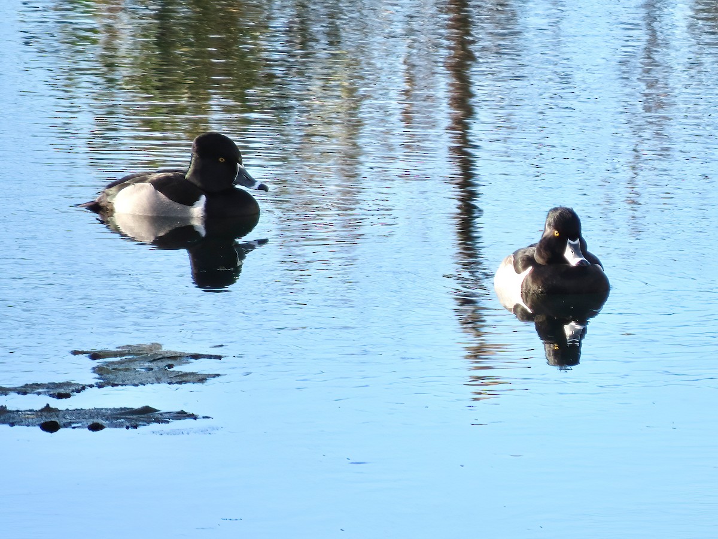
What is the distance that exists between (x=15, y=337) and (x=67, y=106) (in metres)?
19.3

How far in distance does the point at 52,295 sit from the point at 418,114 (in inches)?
682

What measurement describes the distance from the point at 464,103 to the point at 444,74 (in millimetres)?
4481

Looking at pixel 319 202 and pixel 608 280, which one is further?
pixel 319 202

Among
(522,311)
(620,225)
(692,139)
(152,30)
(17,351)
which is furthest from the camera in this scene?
(152,30)

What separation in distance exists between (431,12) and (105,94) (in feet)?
72.5

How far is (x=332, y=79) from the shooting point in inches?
1678

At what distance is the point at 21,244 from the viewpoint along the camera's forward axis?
2491 centimetres

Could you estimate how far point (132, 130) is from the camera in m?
35.4

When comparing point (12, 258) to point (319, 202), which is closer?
point (12, 258)

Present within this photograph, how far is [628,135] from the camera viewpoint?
1410 inches

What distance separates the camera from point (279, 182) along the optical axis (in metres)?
30.8

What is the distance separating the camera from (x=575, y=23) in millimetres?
56000

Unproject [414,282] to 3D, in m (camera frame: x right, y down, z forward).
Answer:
(0.50, 0.12, 22.87)

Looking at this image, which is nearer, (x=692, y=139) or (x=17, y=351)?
(x=17, y=351)

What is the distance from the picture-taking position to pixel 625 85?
142 ft

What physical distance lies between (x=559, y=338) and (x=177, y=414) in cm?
549

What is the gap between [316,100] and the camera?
3975 cm

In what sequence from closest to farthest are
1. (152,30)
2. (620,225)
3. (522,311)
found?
(522,311) → (620,225) → (152,30)

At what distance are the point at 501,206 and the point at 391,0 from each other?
37.4 metres

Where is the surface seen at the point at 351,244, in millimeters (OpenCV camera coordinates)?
(-74, -246, 25187)

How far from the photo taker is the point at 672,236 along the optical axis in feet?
85.7

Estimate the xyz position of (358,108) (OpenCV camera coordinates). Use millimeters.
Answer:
(-13, -2415, 38219)
